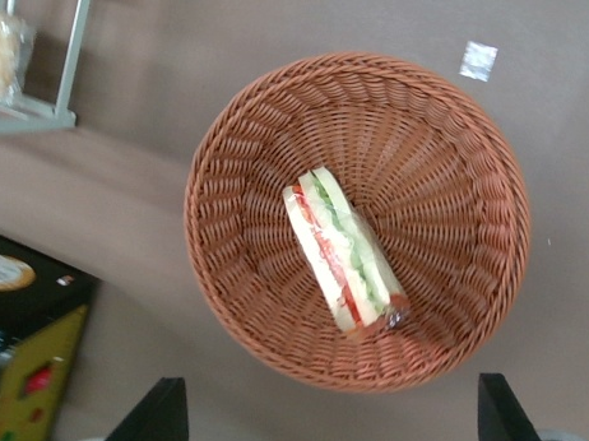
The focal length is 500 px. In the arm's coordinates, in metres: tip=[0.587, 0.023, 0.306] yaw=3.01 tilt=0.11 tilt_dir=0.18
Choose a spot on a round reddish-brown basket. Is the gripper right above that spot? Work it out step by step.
Round reddish-brown basket: pixel (414, 152)
Going straight down, the gripper lands at: (385, 194)
Offset right in the image ≈ 0.025 m
Offset up in the image ≈ 0.038 m
Image right, in the arm's axes = (cos(yaw), sin(yaw)) = (cos(3.01), sin(3.01)) = (-0.991, 0.131)
Image up, in the arm's axes = (-sin(yaw), cos(yaw)) = (-0.131, -0.991)
Move = offset right × image right + offset up × image up = 0.025 × (-0.991, 0.131) + 0.038 × (-0.131, -0.991) = (-0.030, -0.034) m
Goal = tip + move = (0.587, 0.023) + (-0.030, -0.034) = (0.557, -0.011) m
Length of the move = √((-0.030)² + (-0.034)²) = 0.045 m
Lined up (within 0.02 m)? 0.045 ≥ 0.02, so no
